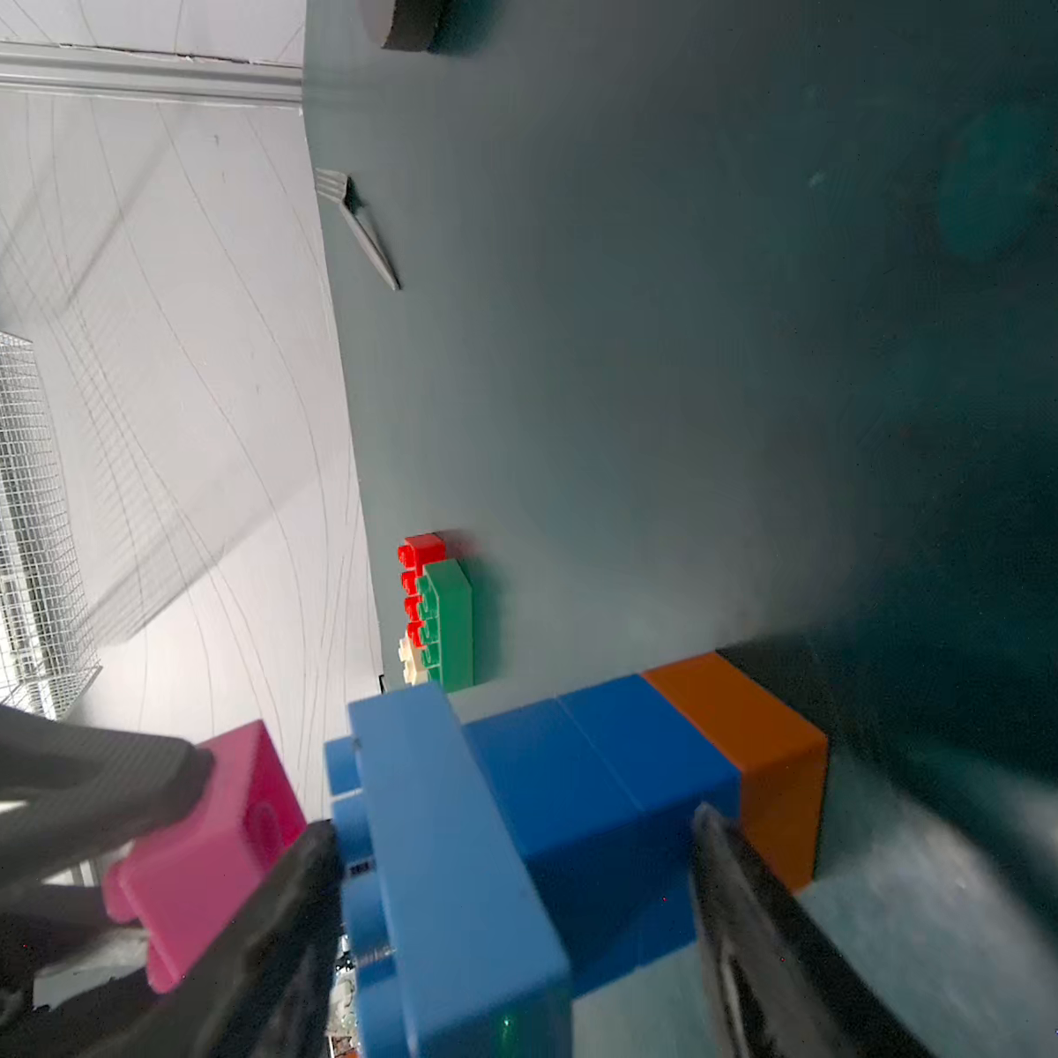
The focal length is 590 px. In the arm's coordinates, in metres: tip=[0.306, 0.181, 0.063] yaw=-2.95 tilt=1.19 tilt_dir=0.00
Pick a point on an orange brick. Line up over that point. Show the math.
Orange brick: at (769, 759)
Where the gripper would land: (772, 771)
Gap right in the picture ≈ 0.010 m
Gap up in the picture ≈ 0.013 m
Picture right, in the arm's axes = (cos(yaw), sin(yaw)) = (cos(-2.95), sin(-2.95)) = (-0.982, -0.190)
Picture up, in the arm's axes = (-sin(yaw), cos(yaw)) = (0.190, -0.982)
Move = gap right × picture right + gap up × picture up = 0.010 × (-0.982, -0.190) + 0.013 × (0.190, -0.982) = (-0.007, -0.015) m
Goal = tip + move = (0.306, 0.181) + (-0.007, -0.015) = (0.299, 0.166) m
Length of the move = √((-0.007)² + (-0.015)²) = 0.017 m
Already lined up (within 0.02 m)? 0.017 < 0.02, so yes
